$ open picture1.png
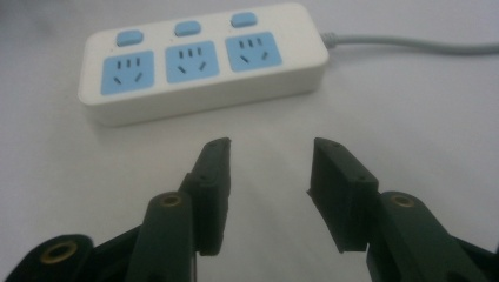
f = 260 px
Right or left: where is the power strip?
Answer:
Left.
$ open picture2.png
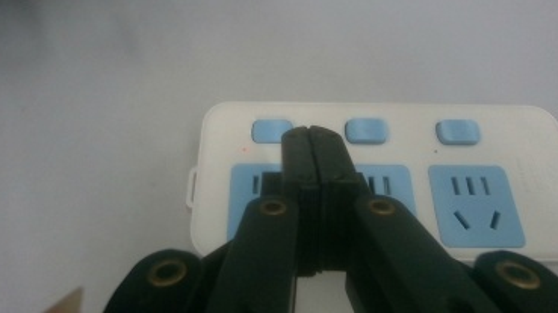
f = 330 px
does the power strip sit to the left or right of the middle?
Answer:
Right.
